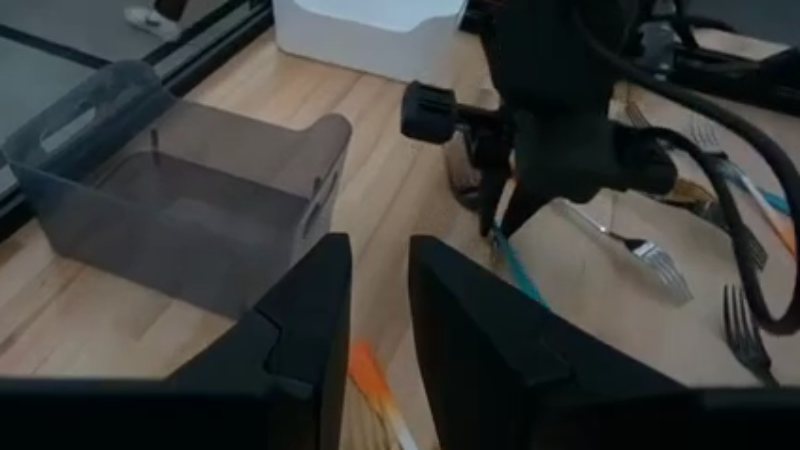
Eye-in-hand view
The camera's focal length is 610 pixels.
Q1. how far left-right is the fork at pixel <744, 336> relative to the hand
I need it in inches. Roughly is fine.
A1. Right 10in.

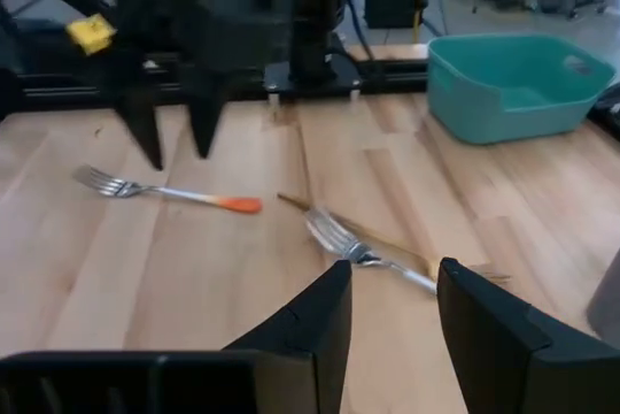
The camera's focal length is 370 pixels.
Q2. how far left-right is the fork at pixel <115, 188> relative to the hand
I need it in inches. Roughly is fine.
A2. Left 10in.

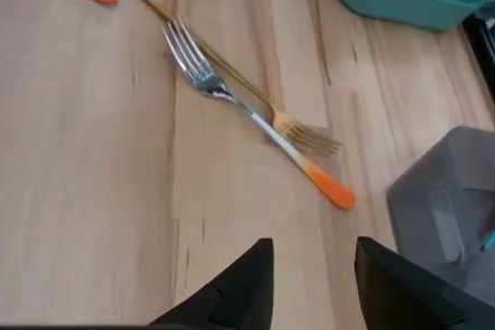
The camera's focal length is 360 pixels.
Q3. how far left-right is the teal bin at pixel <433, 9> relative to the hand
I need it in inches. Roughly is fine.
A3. Right 6in.

